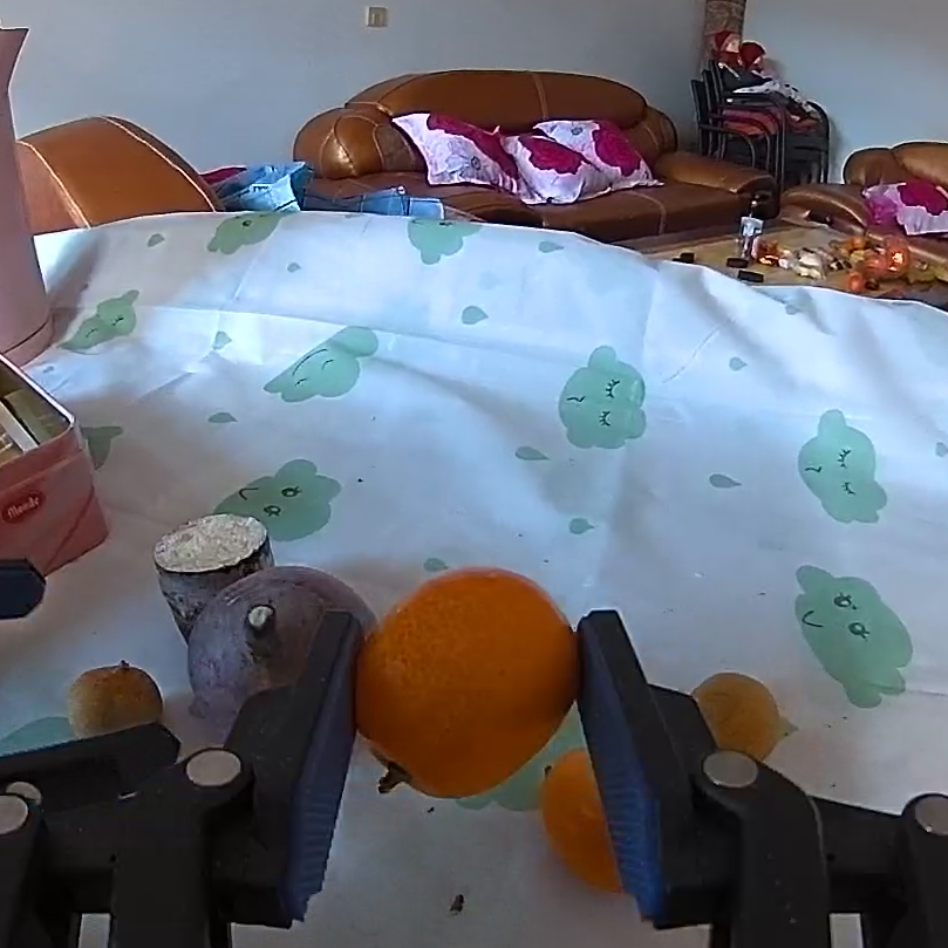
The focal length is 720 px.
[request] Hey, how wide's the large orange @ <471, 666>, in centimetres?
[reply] The large orange @ <471, 666>: about 3.7 cm.
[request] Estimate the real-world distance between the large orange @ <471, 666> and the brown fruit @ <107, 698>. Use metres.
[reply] Straight line: 0.117 m.
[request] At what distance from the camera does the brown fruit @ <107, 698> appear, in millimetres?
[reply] 165 mm from the camera.
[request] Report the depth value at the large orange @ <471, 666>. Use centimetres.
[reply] Estimated at 10.5 cm.
